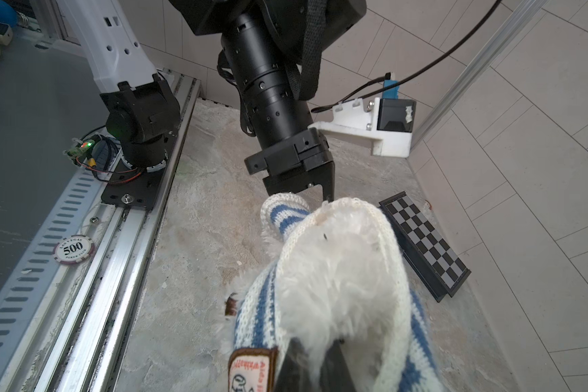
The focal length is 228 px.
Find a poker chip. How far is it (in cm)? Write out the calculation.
Pixel: (73, 249)
Edges: (67, 237), (80, 261)
Span in the image = √((80 - 67)² + (261 - 237)²) = 27 px
Physical span ≈ 3.9 cm
Depth = focal length · physical span / span in the image = 228 · 3.9 / 27 = 32.9 cm
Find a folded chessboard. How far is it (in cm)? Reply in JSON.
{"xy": [427, 242], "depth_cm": 56.2}
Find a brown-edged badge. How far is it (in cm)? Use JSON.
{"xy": [251, 369], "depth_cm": 8.3}
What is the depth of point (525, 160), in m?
0.542
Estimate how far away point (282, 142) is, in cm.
17.8
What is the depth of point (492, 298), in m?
0.563
